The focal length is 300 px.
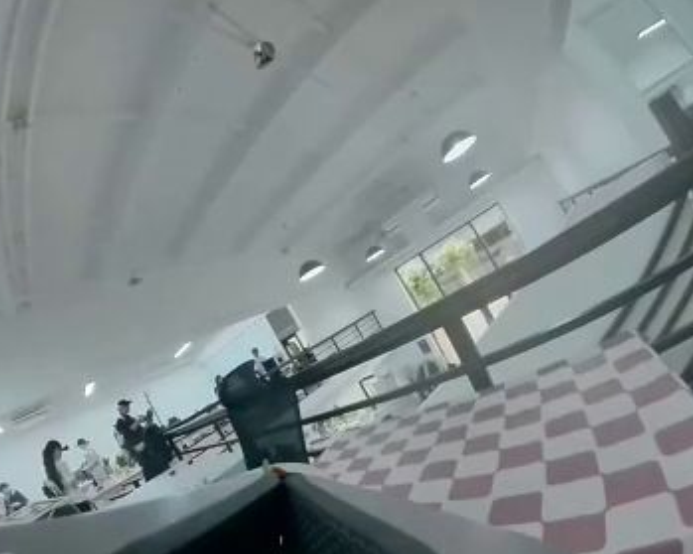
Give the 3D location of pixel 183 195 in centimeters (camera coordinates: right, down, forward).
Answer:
(-220.0, -121.3, 381.7)

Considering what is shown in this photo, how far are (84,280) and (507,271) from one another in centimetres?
527.6

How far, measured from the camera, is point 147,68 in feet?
7.143

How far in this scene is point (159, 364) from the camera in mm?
4761

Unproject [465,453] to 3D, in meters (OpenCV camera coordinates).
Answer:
(0.281, 0.378, 0.592)

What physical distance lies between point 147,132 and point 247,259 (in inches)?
135.26

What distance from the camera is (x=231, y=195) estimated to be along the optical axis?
4415mm

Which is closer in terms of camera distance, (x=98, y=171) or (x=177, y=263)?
(x=98, y=171)

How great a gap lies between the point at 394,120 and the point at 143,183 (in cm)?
387.4

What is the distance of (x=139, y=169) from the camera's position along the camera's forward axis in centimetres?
299.0

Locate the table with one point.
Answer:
(584, 449)

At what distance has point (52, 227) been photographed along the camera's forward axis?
2.589 meters

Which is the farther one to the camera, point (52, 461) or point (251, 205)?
point (251, 205)

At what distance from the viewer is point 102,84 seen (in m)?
1.975

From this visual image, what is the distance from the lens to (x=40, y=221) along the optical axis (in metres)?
2.409

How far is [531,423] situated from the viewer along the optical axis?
0.566 m

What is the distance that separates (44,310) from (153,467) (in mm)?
3153
